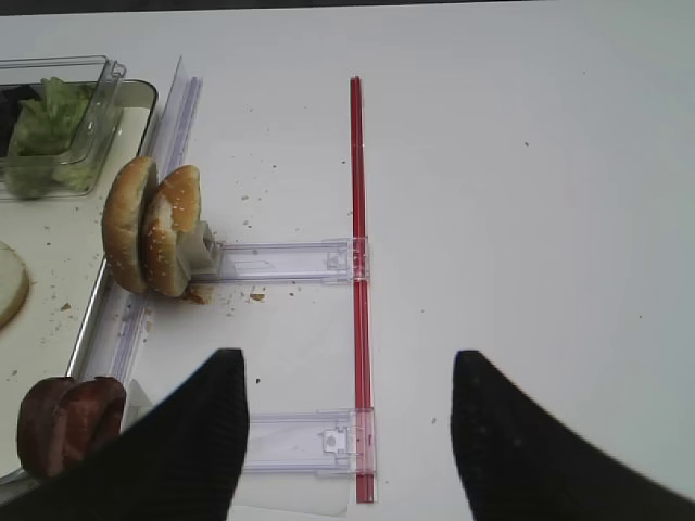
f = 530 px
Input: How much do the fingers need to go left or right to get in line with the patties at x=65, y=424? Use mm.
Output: 144mm left
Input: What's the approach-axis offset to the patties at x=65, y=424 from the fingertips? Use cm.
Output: roughly 12.1cm
